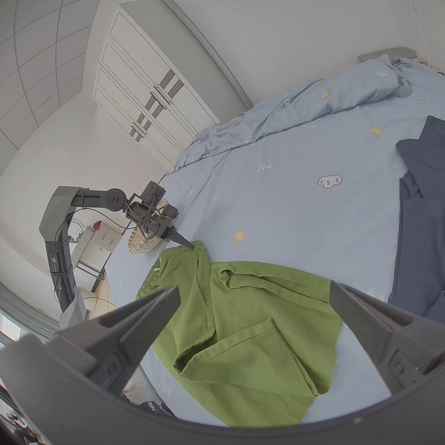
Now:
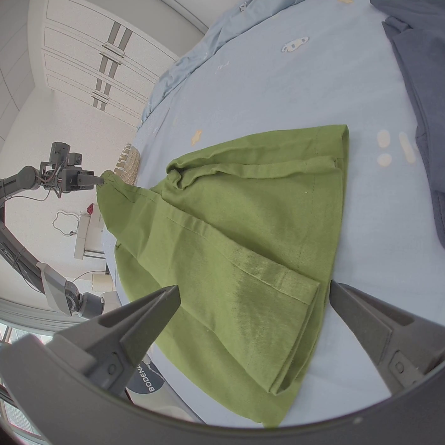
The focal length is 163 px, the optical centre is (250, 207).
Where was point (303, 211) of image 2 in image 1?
[316, 331]
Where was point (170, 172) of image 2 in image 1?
[222, 272]
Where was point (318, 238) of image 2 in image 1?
[322, 347]
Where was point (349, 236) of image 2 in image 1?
[338, 347]
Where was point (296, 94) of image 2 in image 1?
[325, 240]
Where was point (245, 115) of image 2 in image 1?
[285, 239]
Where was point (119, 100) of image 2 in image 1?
[155, 139]
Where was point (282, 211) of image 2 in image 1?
[304, 328]
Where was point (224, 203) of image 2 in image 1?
[266, 312]
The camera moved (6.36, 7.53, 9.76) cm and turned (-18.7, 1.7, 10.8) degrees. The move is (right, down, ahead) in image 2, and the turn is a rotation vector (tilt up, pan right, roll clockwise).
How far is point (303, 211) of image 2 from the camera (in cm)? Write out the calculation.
Match in image 1: (316, 331)
Lens distortion: too large to triangulate
Depth: about 11.4 cm
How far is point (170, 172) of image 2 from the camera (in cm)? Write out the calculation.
Match in image 1: (222, 272)
Lens distortion: too large to triangulate
Depth: about 20.4 cm
